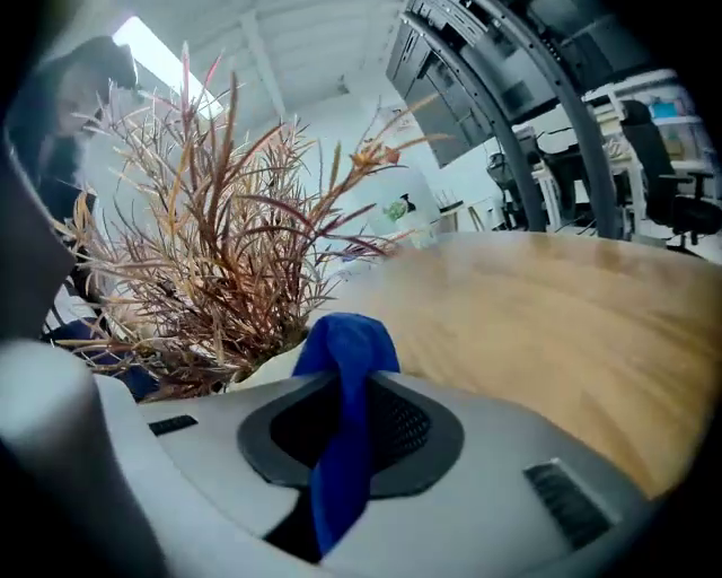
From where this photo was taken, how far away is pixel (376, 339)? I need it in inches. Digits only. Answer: 4.3
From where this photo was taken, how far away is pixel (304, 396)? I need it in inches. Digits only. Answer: 2.6
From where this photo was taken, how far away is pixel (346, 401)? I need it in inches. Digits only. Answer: 3.7
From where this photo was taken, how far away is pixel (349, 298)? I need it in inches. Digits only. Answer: 17.0
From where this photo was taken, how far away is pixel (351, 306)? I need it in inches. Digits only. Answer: 14.6
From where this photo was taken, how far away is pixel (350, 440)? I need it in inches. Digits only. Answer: 3.4
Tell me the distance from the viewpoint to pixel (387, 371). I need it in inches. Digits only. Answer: 3.9
